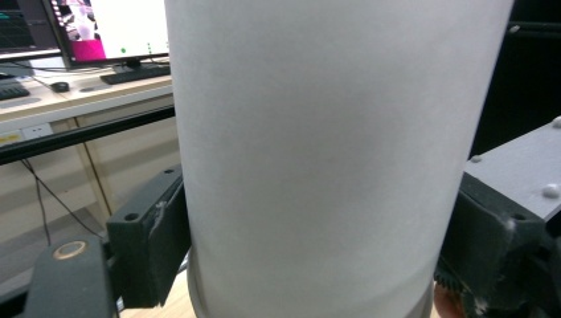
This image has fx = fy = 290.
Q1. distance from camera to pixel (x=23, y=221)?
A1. 113.8 cm from the camera.

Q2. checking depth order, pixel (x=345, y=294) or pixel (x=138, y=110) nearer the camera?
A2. Pixel (x=345, y=294), by the look of it.

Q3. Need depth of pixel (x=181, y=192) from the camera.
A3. I'd say 8.2 cm.

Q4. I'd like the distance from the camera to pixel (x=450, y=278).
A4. That's 18.0 cm.

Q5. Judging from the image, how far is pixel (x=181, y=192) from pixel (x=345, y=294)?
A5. Just about 5.1 cm.

